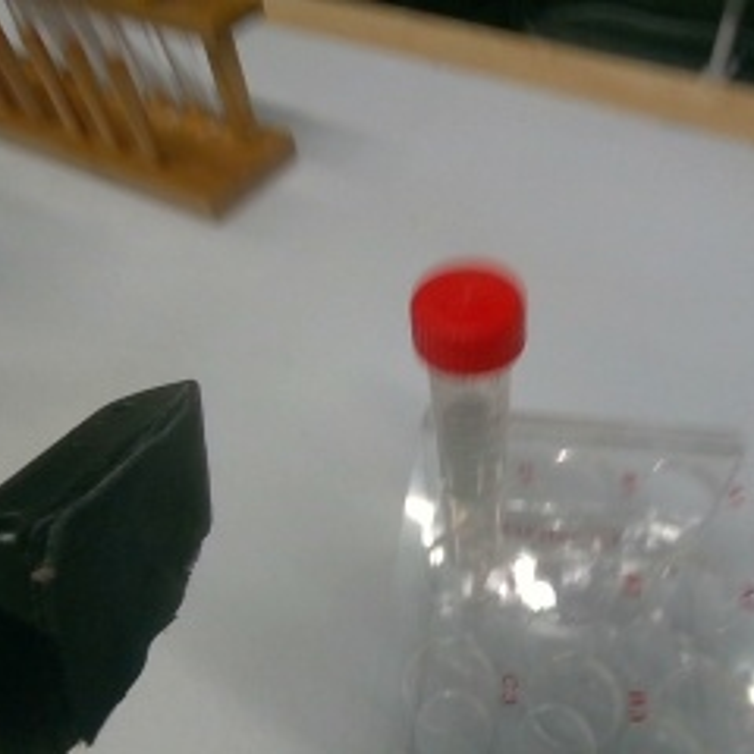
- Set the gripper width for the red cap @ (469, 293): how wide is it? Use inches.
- Maybe 0.8 in.
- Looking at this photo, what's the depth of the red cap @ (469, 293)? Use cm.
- I'd estimate 12.1 cm.
